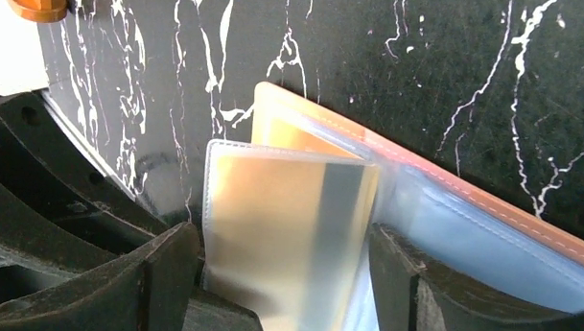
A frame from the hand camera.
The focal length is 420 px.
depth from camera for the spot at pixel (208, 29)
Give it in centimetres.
21.0 cm
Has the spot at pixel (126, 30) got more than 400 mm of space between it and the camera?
no
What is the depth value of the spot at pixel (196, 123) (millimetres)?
244 mm
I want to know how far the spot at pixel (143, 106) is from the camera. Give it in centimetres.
29.9 cm
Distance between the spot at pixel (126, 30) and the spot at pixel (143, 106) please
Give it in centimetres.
5.2 cm
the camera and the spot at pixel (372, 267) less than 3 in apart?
no
